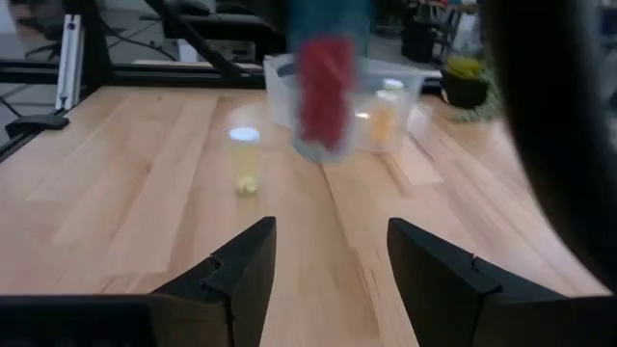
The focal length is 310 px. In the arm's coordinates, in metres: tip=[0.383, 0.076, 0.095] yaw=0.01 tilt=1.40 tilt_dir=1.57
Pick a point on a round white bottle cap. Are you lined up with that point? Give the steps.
Round white bottle cap: at (241, 134)
Spot straight below the gripper: below the image
Error right in the image ≈ -0.065 m
Error up in the image ≈ 0.175 m
Image right, in the arm's axes = (cos(yaw), sin(yaw)) = (cos(0.01), sin(0.01)) = (1.000, 0.010)
Image up, in the arm's axes = (-sin(yaw), cos(yaw)) = (-0.010, 1.000)
Move = error right × image right + error up × image up = -0.065 × (1.000, 0.010) + 0.175 × (-0.010, 1.000) = (-0.067, 0.174) m
New position = tip + move = (0.383, 0.076) + (-0.067, 0.174) = (0.316, 0.250) m
Length of the move = √((-0.067)² + 0.174²) = 0.186 m
Lined up (within 0.02 m)? 0.186 ≥ 0.02, so no
